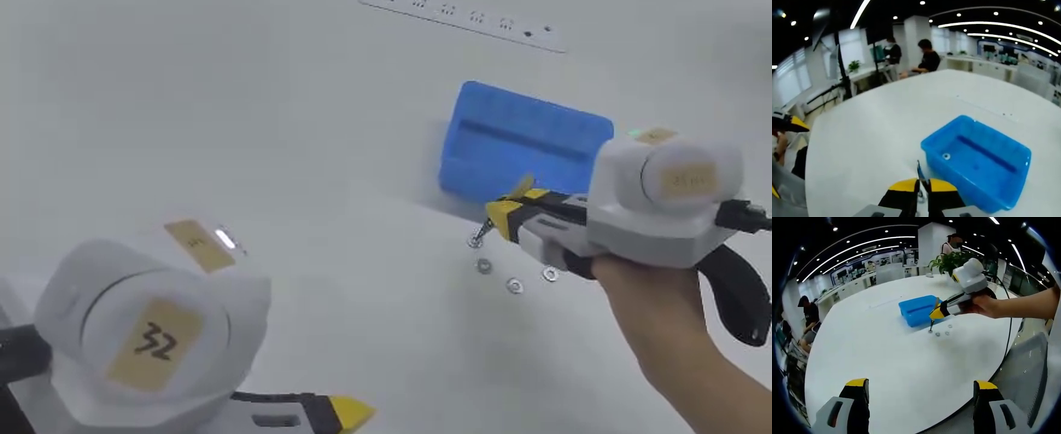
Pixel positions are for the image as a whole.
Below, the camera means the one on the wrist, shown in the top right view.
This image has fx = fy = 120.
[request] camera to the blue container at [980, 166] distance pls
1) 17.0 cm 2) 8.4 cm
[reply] 1) 17.0 cm
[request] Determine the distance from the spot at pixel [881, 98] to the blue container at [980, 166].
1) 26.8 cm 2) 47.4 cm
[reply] 2) 47.4 cm
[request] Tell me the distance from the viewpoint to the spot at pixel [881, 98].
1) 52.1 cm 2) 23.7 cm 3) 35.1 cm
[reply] 1) 52.1 cm
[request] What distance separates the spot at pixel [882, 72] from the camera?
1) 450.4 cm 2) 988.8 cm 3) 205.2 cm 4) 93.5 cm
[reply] 3) 205.2 cm
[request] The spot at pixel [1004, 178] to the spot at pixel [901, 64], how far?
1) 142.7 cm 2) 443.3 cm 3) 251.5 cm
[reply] 2) 443.3 cm
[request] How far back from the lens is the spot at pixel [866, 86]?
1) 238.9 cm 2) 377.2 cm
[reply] 1) 238.9 cm
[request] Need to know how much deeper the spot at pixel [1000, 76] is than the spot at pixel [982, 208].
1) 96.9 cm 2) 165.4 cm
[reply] 2) 165.4 cm
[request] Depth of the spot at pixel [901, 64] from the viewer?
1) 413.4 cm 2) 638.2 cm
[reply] 1) 413.4 cm
